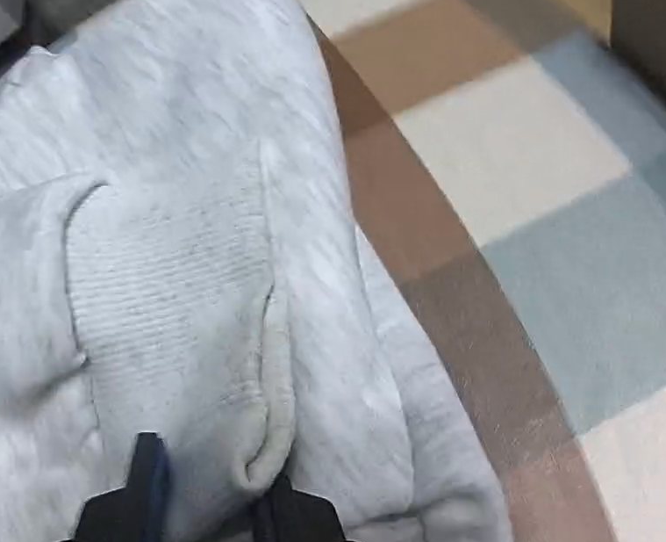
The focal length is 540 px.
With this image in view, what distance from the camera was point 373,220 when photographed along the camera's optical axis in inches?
7.07

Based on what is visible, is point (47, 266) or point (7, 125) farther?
point (7, 125)

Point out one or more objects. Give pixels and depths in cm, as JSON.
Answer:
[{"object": "bed", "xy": [588, 195], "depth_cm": 16.4}, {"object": "ribbed cuff", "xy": [175, 300], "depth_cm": 12.3}]

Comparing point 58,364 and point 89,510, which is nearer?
point 89,510

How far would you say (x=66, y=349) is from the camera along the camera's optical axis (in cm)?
12.0

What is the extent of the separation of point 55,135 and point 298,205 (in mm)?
98

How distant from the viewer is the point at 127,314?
0.123 meters

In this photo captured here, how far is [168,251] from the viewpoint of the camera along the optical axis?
0.129m

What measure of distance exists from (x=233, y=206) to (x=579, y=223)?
0.107 metres

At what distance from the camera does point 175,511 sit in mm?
101

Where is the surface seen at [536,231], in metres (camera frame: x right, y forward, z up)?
(0.065, 0.162, 0.013)

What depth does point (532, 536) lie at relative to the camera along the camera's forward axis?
12.1 centimetres

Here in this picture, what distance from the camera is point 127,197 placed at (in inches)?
5.54

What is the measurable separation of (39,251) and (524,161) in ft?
0.505

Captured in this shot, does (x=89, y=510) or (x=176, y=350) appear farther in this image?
(x=176, y=350)

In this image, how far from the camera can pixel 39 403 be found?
0.399ft

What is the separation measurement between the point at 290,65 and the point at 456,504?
12.2 cm

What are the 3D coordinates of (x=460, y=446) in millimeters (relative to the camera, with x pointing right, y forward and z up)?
(29, 111, -36)
